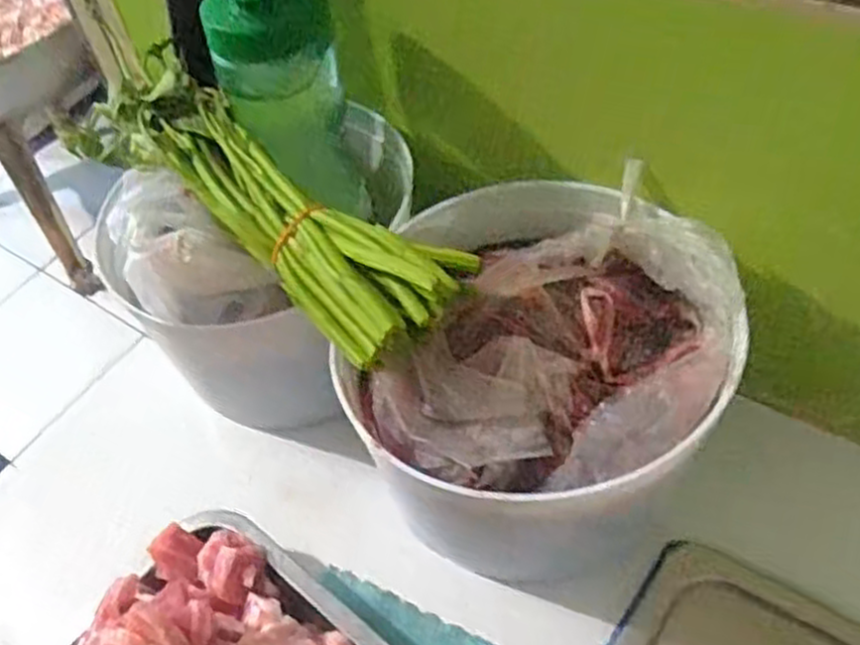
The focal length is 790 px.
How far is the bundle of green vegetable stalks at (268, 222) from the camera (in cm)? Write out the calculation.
Edge pixels: (121, 79), (439, 318)
Real size ≈ 23.1 cm
Apparent size = √((439 − 121)² + (318 − 79)²) = 398 px
Depth = focal length × real size / apparent size = 790 × 23.1 / 398 = 45.9 cm
